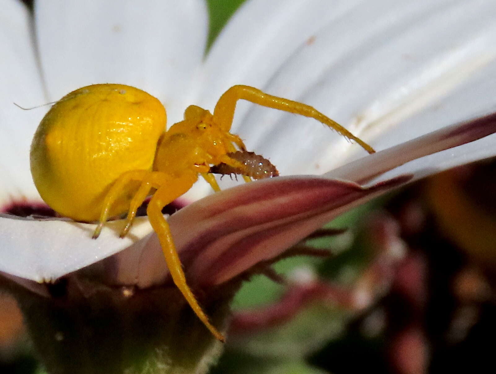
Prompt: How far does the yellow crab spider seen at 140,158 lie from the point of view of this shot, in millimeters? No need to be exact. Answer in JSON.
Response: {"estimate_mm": 45}

